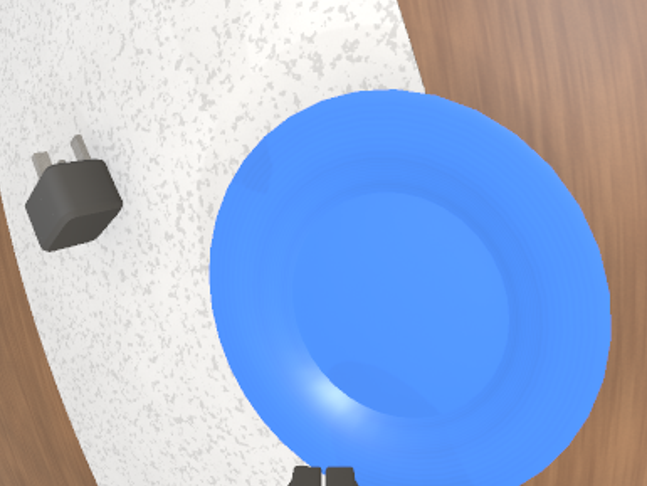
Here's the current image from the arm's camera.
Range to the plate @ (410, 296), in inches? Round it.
The depth is 6 in.
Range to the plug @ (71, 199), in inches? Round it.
The depth is 8 in.
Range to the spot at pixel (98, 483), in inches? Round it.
The depth is 13 in.
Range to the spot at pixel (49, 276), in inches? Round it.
The depth is 11 in.
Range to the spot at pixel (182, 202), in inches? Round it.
The depth is 8 in.
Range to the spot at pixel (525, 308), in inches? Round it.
The depth is 6 in.
